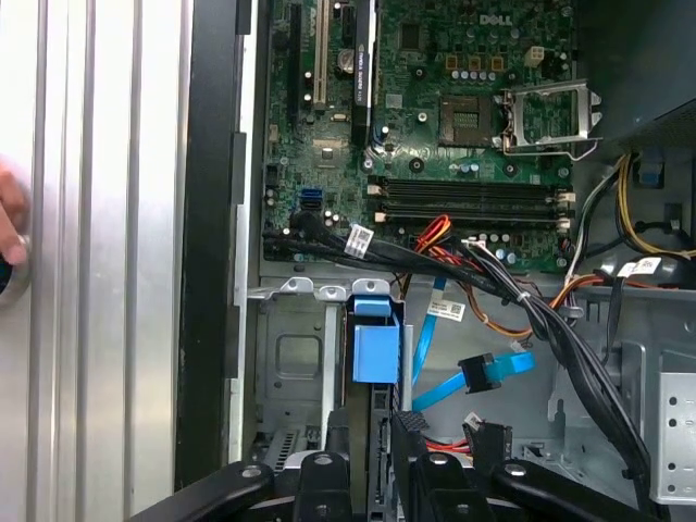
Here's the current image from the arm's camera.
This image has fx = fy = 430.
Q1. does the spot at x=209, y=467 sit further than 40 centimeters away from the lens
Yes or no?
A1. no

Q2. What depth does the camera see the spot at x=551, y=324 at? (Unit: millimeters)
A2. Estimated at 273 millimeters.

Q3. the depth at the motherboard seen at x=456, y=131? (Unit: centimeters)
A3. 34.1 centimeters or so.

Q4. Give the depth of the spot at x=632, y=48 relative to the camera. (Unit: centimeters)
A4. I'd say 28.7 centimeters.

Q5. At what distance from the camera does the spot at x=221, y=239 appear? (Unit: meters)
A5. About 0.184 meters from the camera.

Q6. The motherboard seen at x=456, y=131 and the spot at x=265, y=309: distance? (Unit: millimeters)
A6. approx 209 millimeters

